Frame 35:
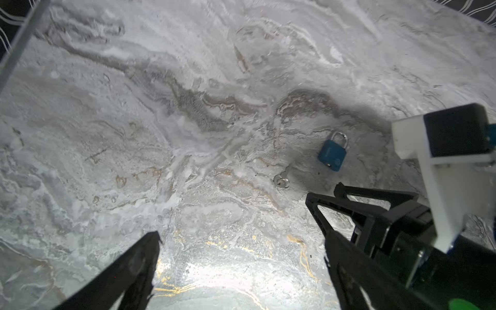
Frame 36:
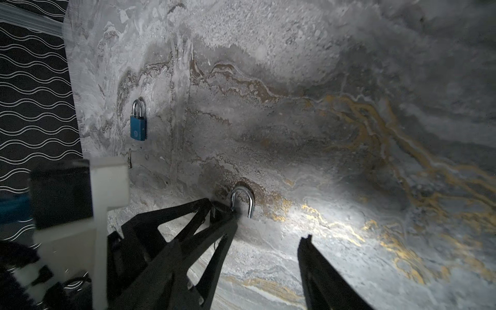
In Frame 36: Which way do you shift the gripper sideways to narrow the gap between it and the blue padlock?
left
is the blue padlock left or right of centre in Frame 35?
right
